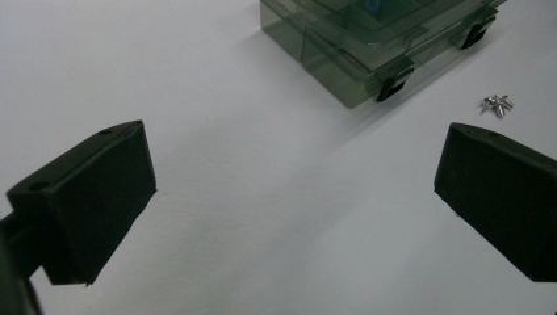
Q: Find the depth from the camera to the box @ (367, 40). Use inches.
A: 7.1
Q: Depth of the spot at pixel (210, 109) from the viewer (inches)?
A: 8.8
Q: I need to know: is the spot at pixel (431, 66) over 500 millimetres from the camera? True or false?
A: False
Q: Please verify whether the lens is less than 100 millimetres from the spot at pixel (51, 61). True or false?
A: False
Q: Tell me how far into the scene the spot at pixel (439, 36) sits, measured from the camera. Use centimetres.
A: 22.4
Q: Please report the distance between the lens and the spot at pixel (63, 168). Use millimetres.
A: 61
